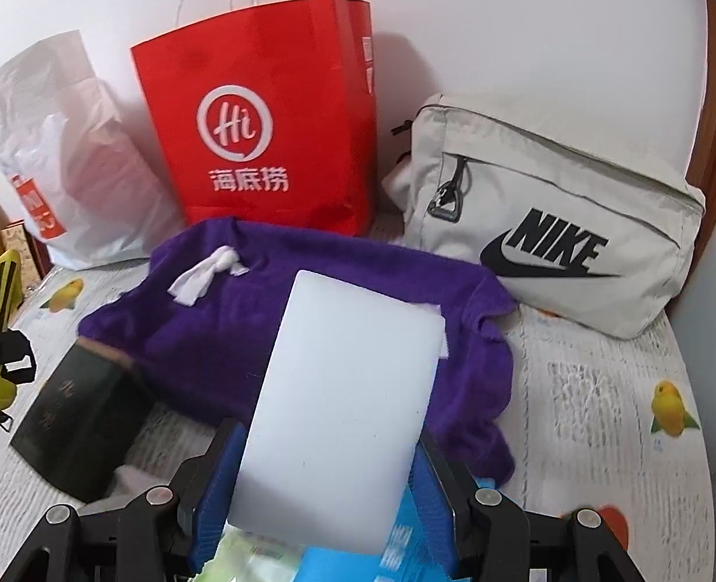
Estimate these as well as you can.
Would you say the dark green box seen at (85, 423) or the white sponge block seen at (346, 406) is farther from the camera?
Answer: dark green box
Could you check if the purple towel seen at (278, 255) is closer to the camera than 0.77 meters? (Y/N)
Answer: Y.
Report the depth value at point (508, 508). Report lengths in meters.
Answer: 0.065
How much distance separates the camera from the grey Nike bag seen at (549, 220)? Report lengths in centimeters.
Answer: 28.4
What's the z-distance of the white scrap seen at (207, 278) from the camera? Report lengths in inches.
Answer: 13.9
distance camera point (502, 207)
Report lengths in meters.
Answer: 0.299
